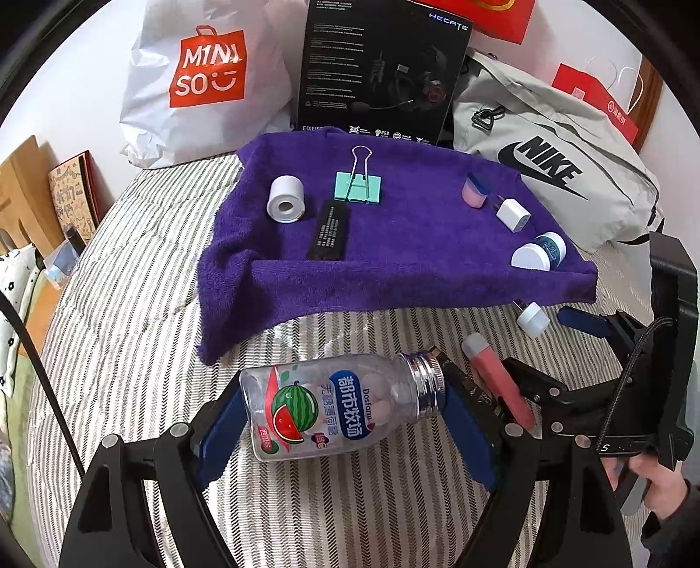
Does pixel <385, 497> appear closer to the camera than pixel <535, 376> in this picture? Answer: yes
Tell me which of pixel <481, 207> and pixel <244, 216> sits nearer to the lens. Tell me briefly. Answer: Pixel <244, 216> is closer.
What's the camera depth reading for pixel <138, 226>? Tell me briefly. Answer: About 0.199 m.
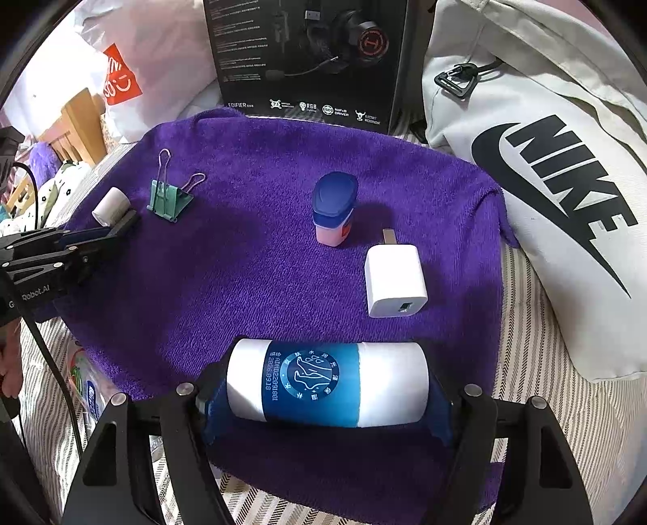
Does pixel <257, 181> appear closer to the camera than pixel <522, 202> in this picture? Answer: no
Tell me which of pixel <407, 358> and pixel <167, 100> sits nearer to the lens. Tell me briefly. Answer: Pixel <407, 358> is closer.
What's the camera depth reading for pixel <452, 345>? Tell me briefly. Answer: About 0.110 m.
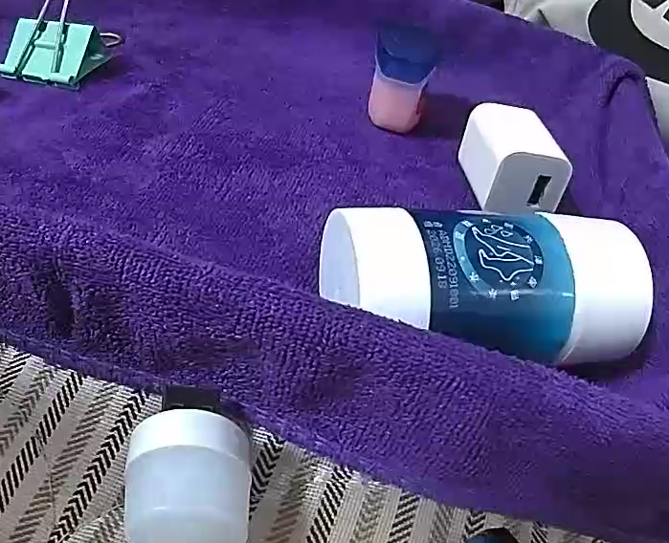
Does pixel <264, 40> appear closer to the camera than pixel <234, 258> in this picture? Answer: no
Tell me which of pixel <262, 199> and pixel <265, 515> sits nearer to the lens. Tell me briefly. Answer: Pixel <265, 515> is closer.
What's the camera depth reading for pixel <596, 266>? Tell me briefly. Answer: About 0.121 m.
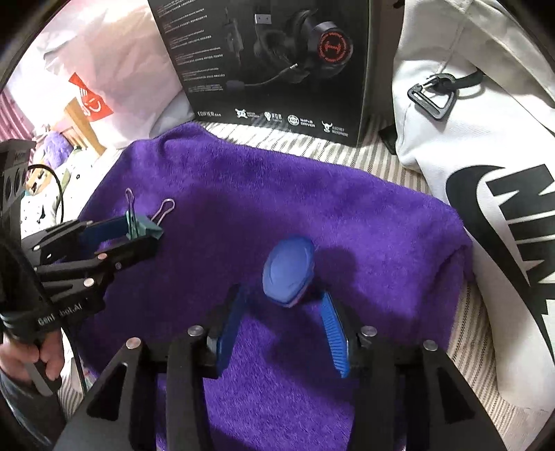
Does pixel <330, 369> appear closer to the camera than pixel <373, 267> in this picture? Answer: yes
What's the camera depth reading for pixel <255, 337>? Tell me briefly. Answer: About 0.119 m.
